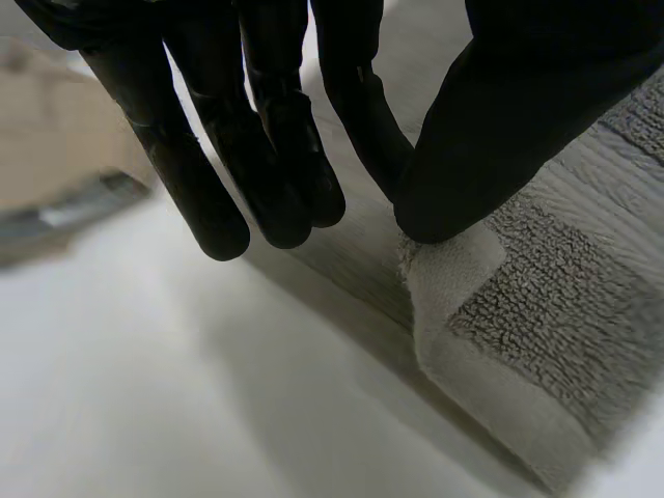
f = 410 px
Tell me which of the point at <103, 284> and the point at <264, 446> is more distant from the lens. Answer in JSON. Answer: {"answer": "point at <103, 284>"}
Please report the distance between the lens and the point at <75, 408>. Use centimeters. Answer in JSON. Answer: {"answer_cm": 24.3}
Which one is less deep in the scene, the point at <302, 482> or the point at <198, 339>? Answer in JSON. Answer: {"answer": "point at <302, 482>"}
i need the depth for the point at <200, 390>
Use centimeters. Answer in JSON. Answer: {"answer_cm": 24.4}
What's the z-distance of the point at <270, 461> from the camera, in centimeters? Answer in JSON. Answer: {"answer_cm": 22.4}
